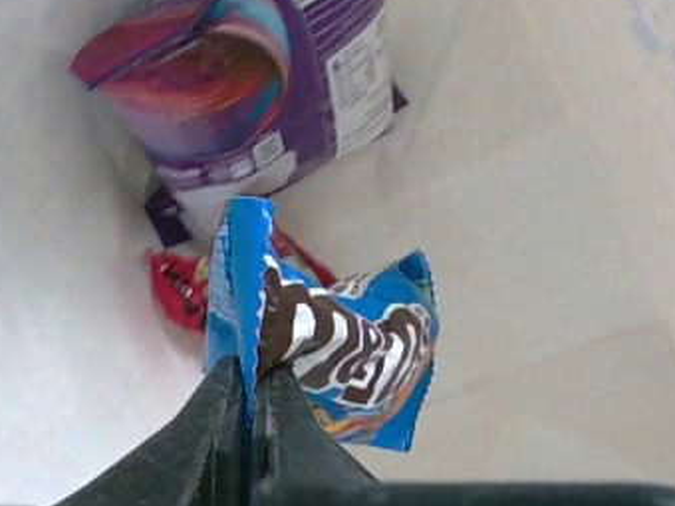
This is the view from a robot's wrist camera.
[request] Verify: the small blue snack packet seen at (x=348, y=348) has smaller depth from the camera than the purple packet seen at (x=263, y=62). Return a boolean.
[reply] True
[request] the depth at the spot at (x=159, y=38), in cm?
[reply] 25.9 cm
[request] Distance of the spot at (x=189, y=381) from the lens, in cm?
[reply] 32.3 cm
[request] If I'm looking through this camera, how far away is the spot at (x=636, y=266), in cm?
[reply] 36.0 cm
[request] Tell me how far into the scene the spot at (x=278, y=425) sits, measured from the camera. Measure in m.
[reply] 0.104 m
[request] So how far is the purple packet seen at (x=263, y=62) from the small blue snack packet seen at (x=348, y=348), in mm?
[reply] 141 mm
